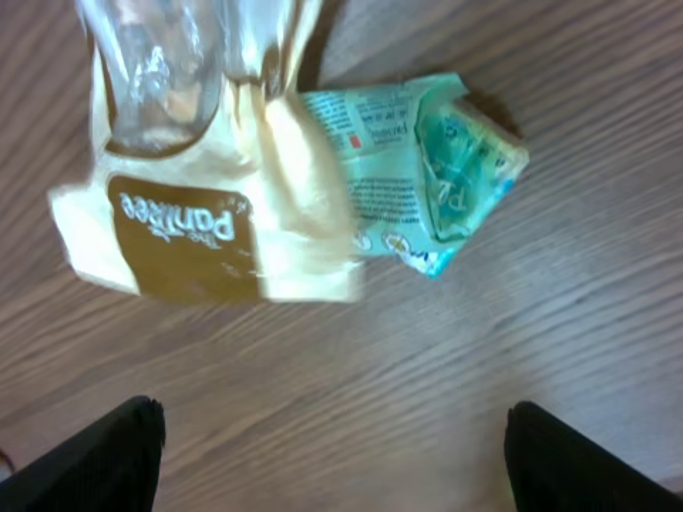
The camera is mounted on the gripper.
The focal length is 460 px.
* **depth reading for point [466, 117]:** 7.4 inches
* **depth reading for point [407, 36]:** 7.9 inches
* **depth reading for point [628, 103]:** 7.9 inches
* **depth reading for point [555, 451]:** 2.9 inches
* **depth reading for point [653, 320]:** 9.9 inches
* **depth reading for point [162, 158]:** 5.7 inches
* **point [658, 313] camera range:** 9.8 inches
